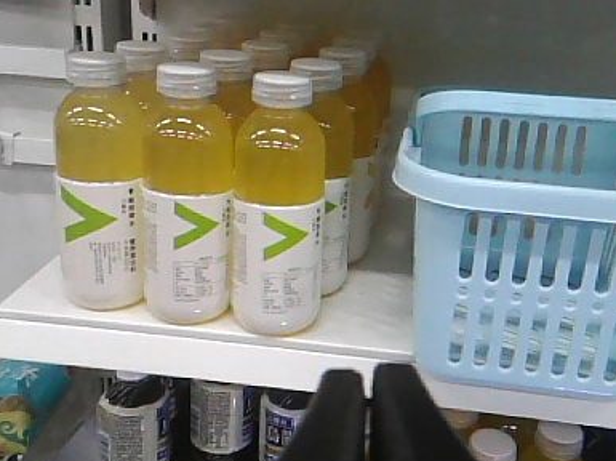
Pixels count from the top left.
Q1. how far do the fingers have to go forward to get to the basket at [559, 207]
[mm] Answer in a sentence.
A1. Counting only the direction the gripper points, the basket at [559, 207] is ahead of the jaw tips by 319mm.

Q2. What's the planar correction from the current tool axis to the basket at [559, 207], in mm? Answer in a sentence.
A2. The sideways and vertical offset from the gripper's axis to the basket at [559, 207] is 117mm to the right and 85mm down.

